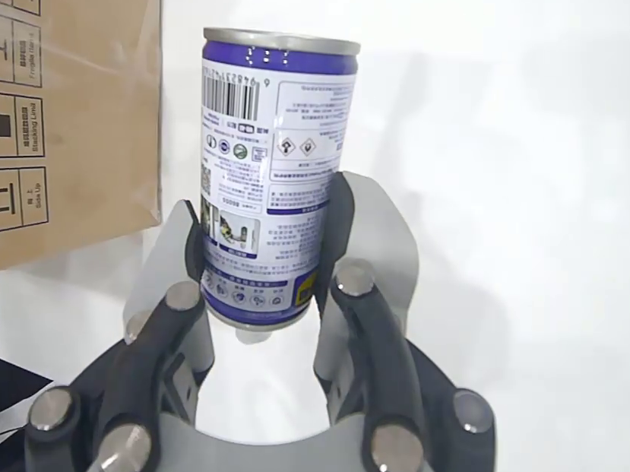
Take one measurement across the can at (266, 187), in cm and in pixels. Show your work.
Actual size ≈ 3.8 cm
Edges: (200, 181), (330, 194)
Size in pixels = √((330 - 200)² + (194 - 181)²) = 131 px
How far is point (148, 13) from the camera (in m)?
0.282
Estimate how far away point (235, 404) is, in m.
0.302
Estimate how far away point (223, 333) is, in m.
0.301
